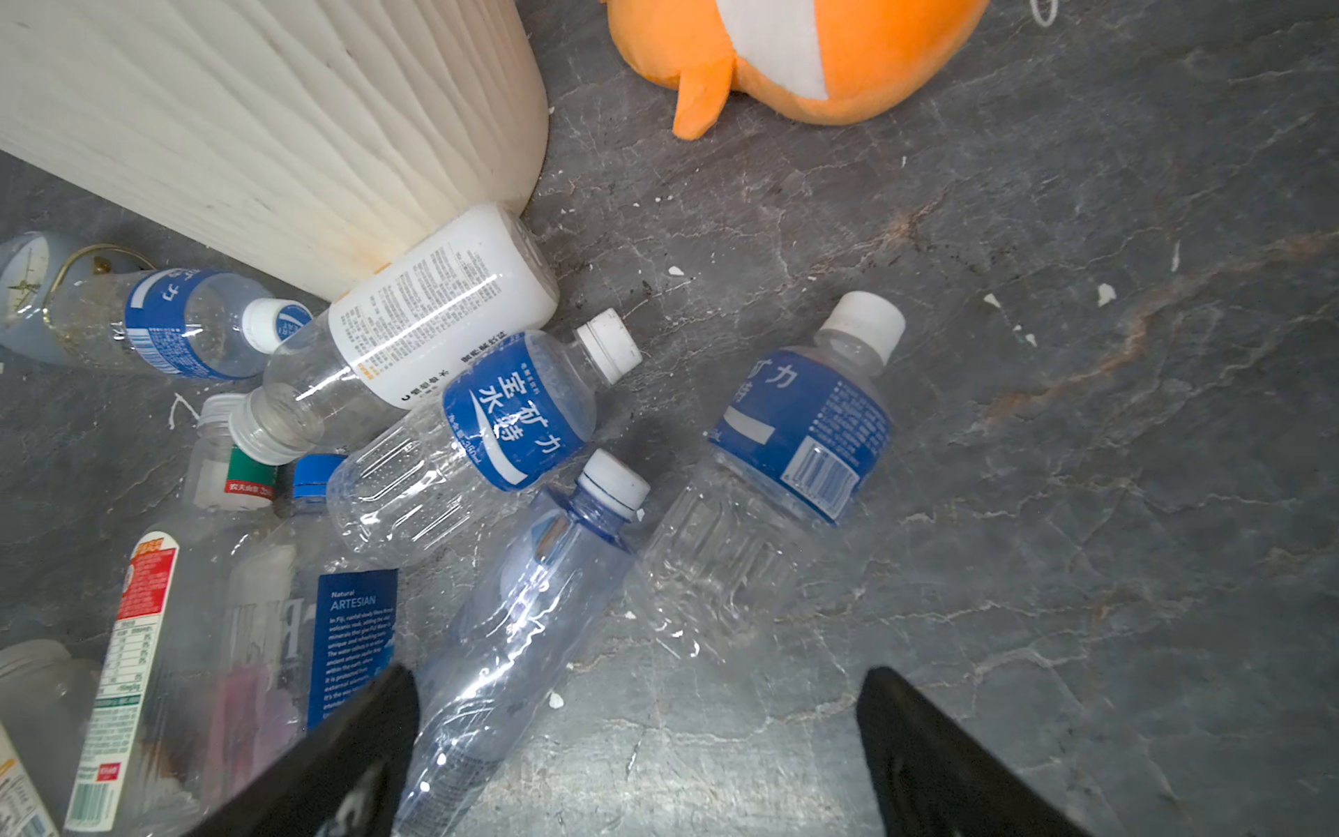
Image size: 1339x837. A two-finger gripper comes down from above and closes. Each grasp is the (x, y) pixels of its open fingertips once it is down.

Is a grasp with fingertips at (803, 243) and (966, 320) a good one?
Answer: No

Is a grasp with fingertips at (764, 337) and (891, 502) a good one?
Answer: Yes

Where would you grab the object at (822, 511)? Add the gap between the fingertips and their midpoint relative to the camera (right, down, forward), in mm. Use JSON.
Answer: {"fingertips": [[739, 354], [909, 455]], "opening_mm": 83, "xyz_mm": [80, -7, 208]}

